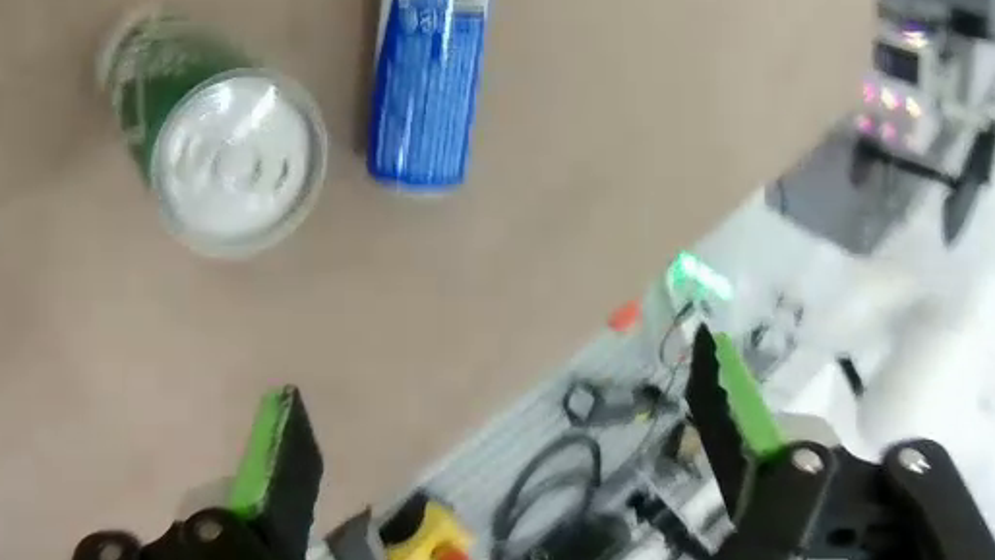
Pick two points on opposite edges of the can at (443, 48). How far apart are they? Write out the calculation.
Real span ≈ 5.0 cm
Edge pixels: (376, 40), (481, 53)
Span in the image = √((481 - 376)² + (53 - 40)²) = 106 px
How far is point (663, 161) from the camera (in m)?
0.53
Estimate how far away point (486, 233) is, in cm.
44.8
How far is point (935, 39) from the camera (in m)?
2.12
